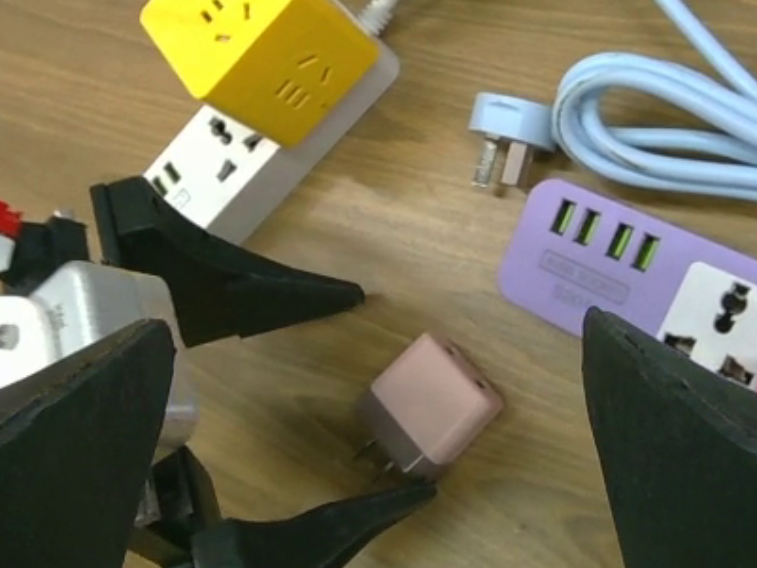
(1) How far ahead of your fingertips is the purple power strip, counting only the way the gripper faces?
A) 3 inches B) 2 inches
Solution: A
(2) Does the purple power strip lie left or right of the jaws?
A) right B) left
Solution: A
